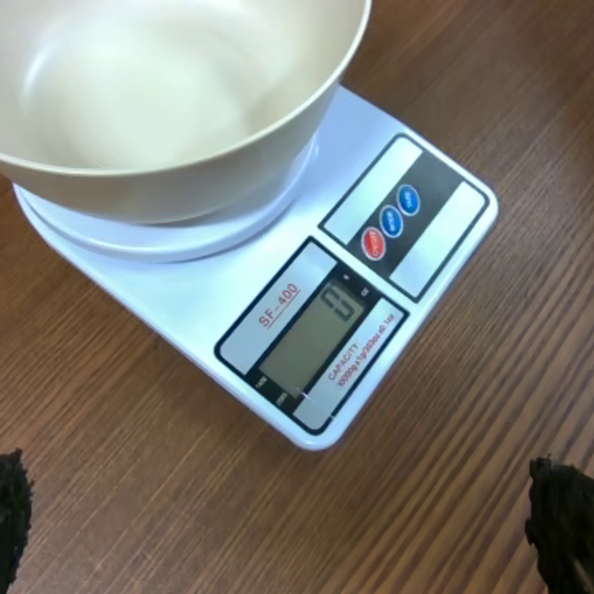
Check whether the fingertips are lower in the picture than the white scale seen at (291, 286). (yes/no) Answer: Yes.
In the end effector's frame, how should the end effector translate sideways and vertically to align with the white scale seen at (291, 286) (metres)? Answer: Move 0.001 metres to the right and 0.024 metres down.
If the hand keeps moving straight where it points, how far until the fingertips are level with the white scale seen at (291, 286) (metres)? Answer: About 0.139 metres, forward only.
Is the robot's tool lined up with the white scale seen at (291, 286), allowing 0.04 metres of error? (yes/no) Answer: yes
